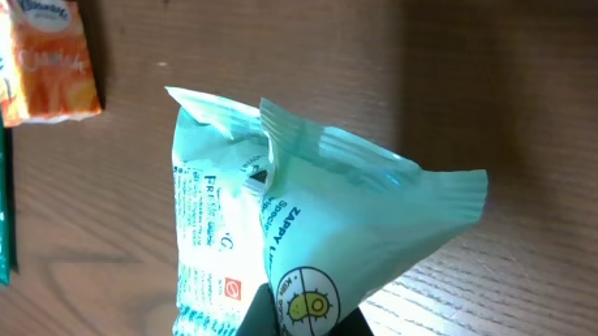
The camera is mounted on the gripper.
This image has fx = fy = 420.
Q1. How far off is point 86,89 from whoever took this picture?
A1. ~26.1 centimeters.

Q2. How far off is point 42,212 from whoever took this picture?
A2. ~31.3 centimeters.

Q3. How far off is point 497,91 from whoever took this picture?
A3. ~17.4 centimeters.

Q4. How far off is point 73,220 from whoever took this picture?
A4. ~29.9 centimeters.

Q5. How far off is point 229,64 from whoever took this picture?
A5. ~22.6 centimeters.

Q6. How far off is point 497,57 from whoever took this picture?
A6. ~17.2 centimeters.

